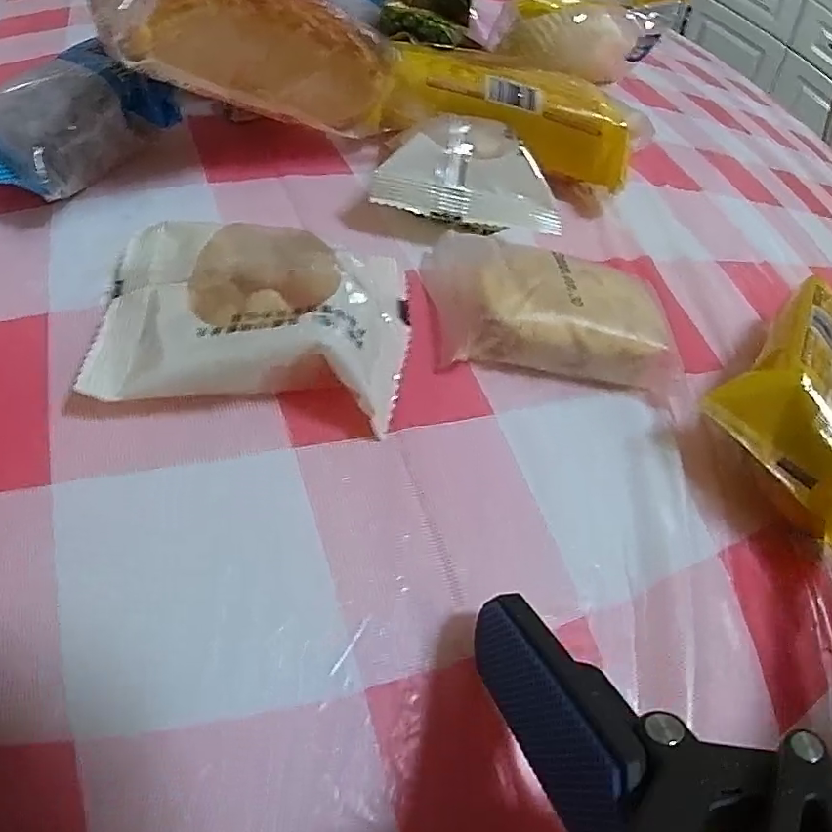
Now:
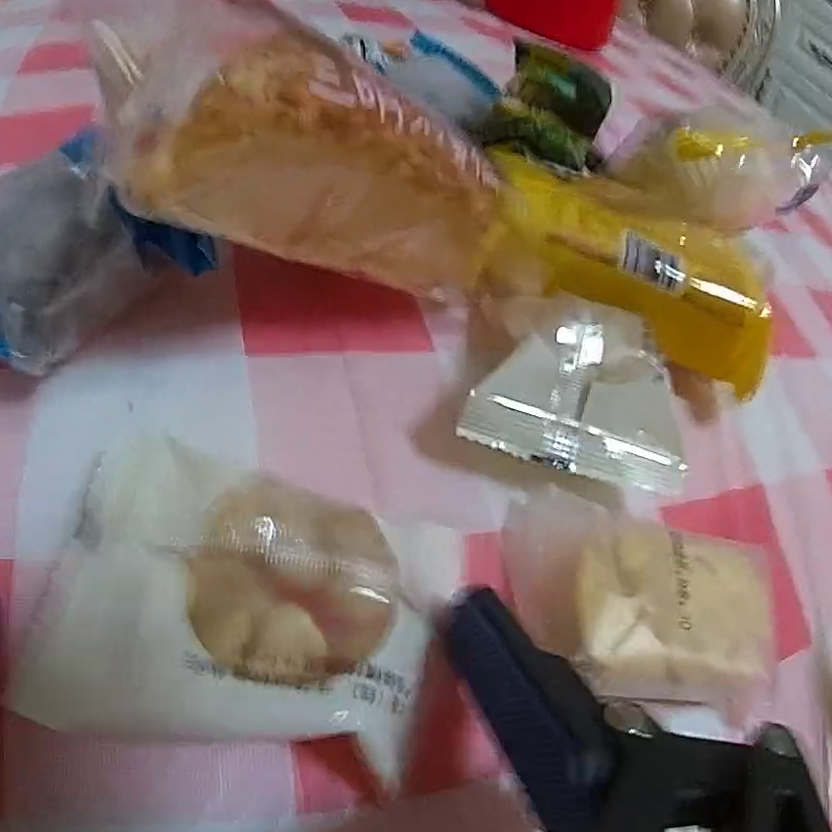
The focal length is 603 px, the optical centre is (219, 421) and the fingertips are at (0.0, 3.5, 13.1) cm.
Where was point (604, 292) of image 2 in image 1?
[474, 112]
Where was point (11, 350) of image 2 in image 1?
[34, 184]
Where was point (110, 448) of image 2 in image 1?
[116, 243]
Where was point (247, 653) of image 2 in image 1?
[237, 318]
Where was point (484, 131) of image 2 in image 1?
[378, 27]
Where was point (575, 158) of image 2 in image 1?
[450, 38]
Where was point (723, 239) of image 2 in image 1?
[580, 81]
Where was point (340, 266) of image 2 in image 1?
[271, 109]
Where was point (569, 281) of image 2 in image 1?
[447, 109]
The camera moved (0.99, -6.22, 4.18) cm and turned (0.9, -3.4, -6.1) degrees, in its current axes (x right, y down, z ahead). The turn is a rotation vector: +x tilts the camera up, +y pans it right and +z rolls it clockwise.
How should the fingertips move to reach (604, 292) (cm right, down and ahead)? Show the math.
Same point in image 1: (474, 112)
Lens distortion: too large to triangulate
Estimated depth ~ 14.4 cm
Right of the camera ~ 11.0 cm
Down from the camera ~ -3.7 cm
Offset = (right, down, depth) - fingertips = (11.0, -3.7, 14.4) - (0.0, 3.5, 13.1) = (11.0, -7.2, 1.3) cm
If I closed now, would that point be between the fingertips? no
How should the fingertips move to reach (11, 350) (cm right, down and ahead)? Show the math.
Same point in image 1: (34, 184)
Lens distortion: too large to triangulate
Estimated depth ~ 13.8 cm
Right of the camera ~ -5.0 cm
Down from the camera ~ -1.7 cm
Offset = (right, down, depth) - fingertips = (-5.0, -1.7, 13.8) - (0.0, 3.5, 13.1) = (-5.0, -5.2, 0.7) cm
If I closed now, would that point be between the fingertips? no
